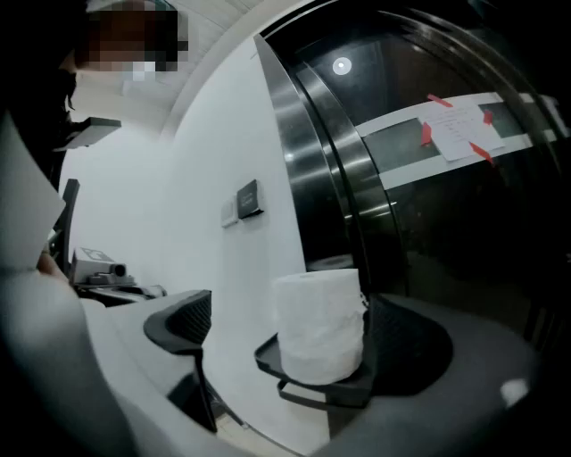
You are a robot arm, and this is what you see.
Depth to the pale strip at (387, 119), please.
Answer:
30.7 cm
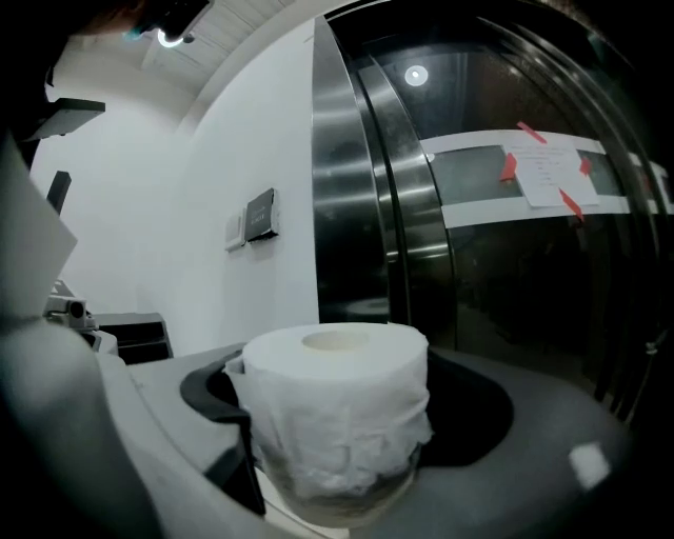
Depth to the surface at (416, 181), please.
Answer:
32.0 cm
